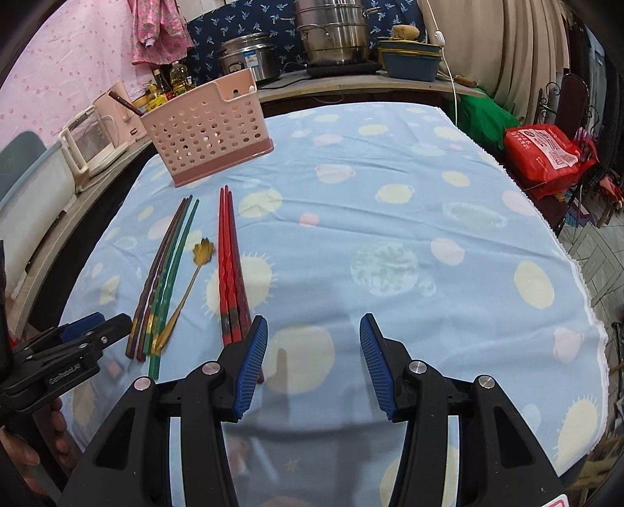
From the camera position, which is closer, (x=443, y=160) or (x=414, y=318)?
(x=414, y=318)

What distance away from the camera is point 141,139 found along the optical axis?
22.72 inches

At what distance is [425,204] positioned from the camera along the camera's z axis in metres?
0.216

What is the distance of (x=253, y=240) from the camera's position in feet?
0.740

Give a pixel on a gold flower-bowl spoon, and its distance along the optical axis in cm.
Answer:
(203, 251), 22.1 cm

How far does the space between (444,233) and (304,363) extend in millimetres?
157

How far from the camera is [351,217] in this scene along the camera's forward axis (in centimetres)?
22.2

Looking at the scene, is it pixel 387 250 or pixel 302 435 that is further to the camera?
pixel 387 250

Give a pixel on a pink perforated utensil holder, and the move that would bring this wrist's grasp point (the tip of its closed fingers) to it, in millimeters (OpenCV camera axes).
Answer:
[206,132], offset (-163, -233, 172)

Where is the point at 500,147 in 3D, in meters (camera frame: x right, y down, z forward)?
(0.723, -0.445, 0.649)

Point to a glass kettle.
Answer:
(90,144)

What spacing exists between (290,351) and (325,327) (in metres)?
0.028

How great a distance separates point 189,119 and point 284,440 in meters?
0.394

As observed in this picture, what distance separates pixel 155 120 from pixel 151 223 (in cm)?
16.2

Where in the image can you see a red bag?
[546, 155]

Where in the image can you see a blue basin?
(410, 62)

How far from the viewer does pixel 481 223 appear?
189mm

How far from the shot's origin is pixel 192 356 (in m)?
0.158

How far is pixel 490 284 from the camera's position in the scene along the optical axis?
0.151m

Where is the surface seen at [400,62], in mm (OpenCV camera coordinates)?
(279, -645, 543)

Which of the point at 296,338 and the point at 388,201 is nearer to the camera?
the point at 296,338

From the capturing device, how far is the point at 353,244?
20.0 cm
